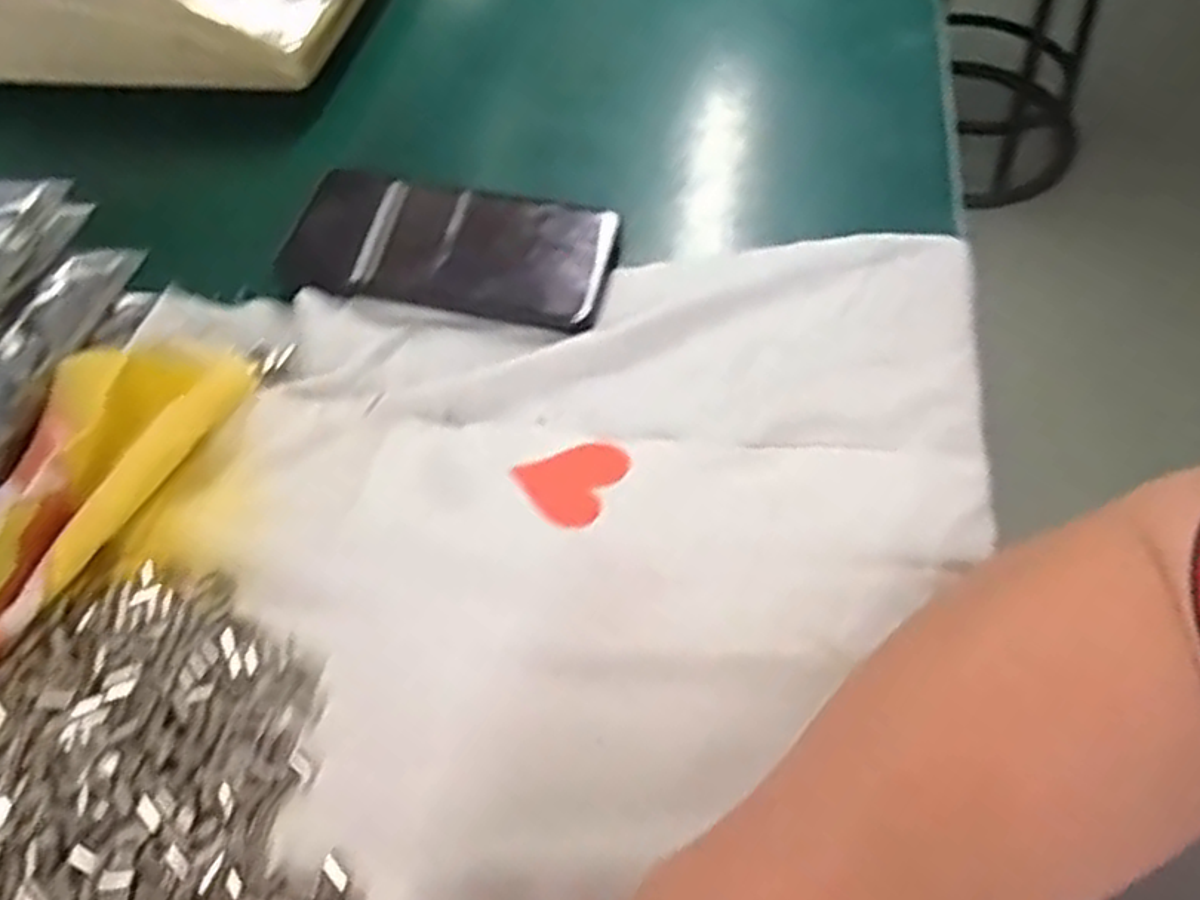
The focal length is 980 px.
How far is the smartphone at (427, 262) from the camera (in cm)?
48.0
